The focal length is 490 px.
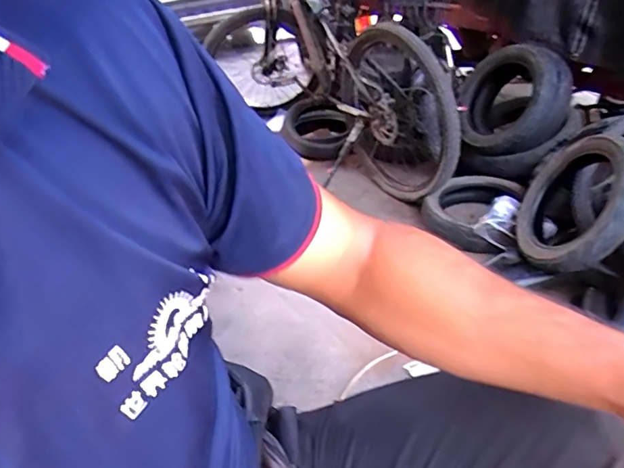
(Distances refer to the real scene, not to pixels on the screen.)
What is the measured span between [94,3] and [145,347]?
0.162 meters

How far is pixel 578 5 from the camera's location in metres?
1.566

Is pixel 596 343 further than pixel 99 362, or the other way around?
pixel 596 343

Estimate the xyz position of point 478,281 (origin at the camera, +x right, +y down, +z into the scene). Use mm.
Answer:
(128, 36, 368)

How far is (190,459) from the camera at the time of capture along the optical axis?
0.954ft

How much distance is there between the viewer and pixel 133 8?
24.8cm

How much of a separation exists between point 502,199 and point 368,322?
1.152 meters

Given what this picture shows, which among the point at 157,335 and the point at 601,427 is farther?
the point at 601,427

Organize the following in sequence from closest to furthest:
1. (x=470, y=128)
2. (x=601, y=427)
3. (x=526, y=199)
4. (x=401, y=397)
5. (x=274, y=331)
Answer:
(x=601, y=427), (x=401, y=397), (x=274, y=331), (x=526, y=199), (x=470, y=128)

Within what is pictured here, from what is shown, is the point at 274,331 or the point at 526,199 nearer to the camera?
the point at 274,331

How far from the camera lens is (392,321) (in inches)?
15.43

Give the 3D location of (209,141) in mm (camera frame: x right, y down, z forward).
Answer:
(-55, -50, 270)

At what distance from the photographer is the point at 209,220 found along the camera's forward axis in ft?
0.948

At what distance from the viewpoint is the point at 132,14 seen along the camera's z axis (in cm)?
24.7

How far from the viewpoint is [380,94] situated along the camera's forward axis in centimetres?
158.8

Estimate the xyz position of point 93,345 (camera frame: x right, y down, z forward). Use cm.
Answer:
(-9.5, 4.9, 22.4)

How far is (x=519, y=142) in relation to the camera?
1.566 m

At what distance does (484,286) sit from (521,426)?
17.0 centimetres

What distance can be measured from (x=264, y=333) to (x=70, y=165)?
3.626 ft

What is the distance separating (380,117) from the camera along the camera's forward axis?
1644 millimetres

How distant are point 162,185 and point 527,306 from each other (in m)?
0.258

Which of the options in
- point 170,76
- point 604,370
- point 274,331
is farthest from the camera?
point 274,331

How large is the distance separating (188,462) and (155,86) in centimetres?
20.8
